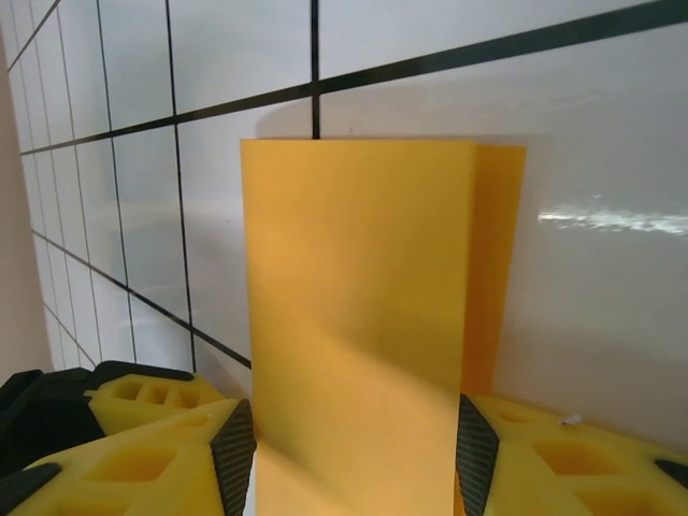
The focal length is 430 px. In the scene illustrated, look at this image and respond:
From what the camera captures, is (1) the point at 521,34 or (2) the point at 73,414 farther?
(2) the point at 73,414

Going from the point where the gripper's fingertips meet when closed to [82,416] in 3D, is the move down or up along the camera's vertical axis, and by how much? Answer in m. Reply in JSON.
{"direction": "down", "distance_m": 0.024}

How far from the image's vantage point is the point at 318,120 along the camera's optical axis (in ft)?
0.398

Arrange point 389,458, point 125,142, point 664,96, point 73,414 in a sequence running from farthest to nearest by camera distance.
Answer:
point 125,142 > point 73,414 > point 389,458 > point 664,96

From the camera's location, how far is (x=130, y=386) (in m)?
0.172

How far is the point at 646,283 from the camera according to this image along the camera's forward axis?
69 millimetres

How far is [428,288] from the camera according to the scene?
8.7 centimetres

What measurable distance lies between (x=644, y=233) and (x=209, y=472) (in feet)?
0.263

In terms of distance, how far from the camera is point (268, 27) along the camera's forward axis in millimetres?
132

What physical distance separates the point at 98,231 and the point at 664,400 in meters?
0.348

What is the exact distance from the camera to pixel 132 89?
0.225 metres

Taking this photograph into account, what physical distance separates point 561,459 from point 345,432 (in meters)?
0.058

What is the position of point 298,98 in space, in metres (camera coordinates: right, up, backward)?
(-0.014, 0.049, -0.126)

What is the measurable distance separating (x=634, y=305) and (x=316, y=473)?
0.099 meters

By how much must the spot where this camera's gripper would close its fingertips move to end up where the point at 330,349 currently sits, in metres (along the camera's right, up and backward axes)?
(-0.006, 0.011, -0.020)

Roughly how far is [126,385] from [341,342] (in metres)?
0.111

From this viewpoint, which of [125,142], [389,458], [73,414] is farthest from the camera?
[125,142]

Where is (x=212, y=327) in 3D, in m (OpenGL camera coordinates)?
(-0.060, -0.029, -0.193)

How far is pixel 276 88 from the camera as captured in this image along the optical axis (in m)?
0.134

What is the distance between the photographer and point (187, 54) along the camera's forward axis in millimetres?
173

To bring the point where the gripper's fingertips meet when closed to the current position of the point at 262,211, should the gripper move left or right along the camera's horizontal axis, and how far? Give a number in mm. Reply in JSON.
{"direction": "left", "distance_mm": 26}

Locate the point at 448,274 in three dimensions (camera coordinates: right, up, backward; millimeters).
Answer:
(21, -2, -83)

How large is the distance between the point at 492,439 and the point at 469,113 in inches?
2.46

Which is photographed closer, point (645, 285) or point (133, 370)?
point (645, 285)

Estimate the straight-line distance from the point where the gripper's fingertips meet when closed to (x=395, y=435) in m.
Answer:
0.015

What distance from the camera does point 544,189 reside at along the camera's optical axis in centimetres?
7.9

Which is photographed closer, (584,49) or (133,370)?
(584,49)
